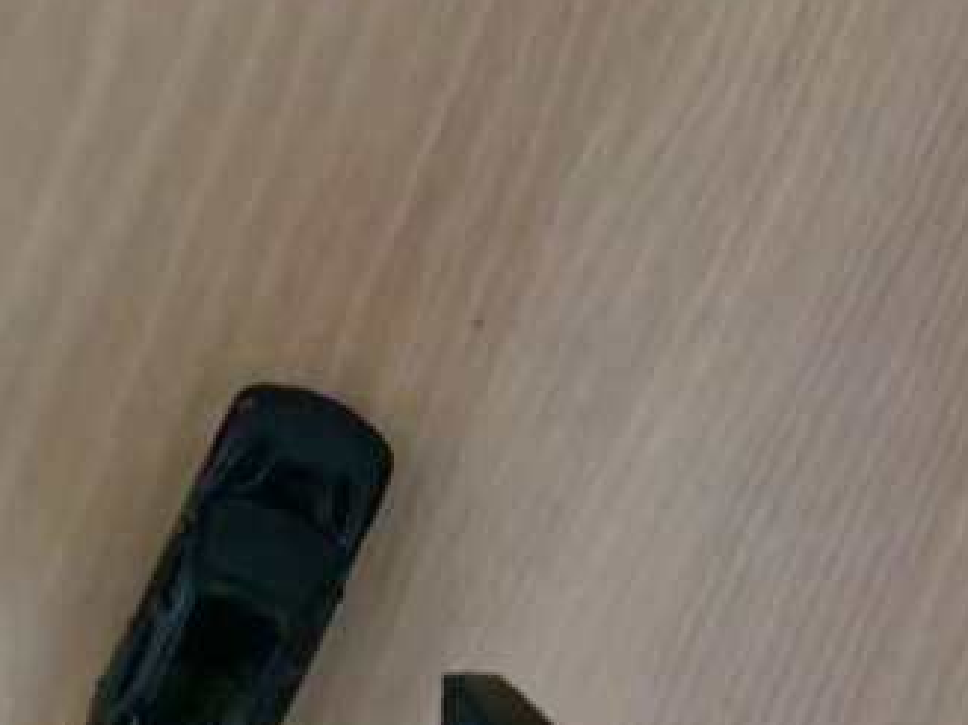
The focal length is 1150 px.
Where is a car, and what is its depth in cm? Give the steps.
Location: (238, 602)
Edges: (156, 569), (319, 646)
Apparent size = sqrt((319 - 156)^2 + (646 - 569)^2) = 180 px
Real size ≈ 3.0 cm
Depth = focal length * real size / apparent size = 1150 * 3.0 / 180 = 19.2 cm
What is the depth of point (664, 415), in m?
0.218
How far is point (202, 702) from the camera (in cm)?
18.3
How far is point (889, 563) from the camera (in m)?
0.223
